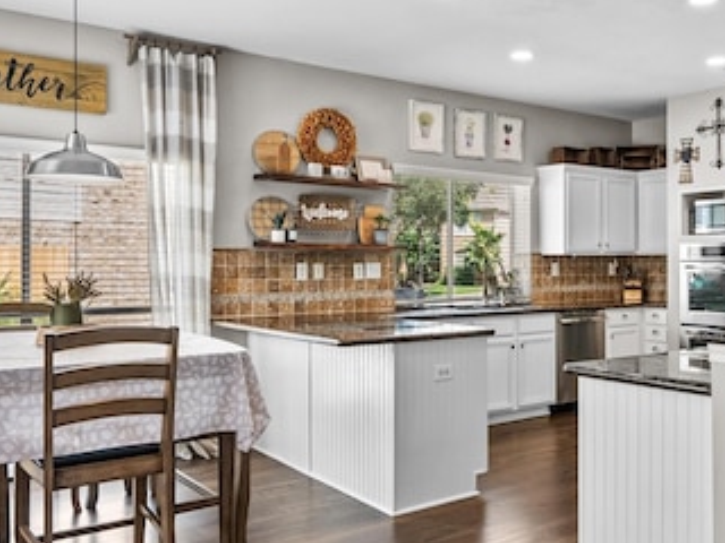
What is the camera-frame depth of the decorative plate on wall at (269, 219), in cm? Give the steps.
Edge pixels: (268, 195), (268, 242)
Real span across the view ≈ 31.0 cm
Apparent span = 242 - 195 = 47 px
Focal length ≈ 800 px
Distance = focal length · real span / apparent span = 800 · 31.0 / 47 = 527.7 cm
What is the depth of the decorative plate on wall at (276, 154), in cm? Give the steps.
Edge pixels: (251, 152), (300, 152)
Real span across the view ≈ 31.7 cm
Apparent span = 300 - 251 = 49 px
Distance = focal length · real span / apparent span = 800 · 31.7 / 49 = 517.6 cm
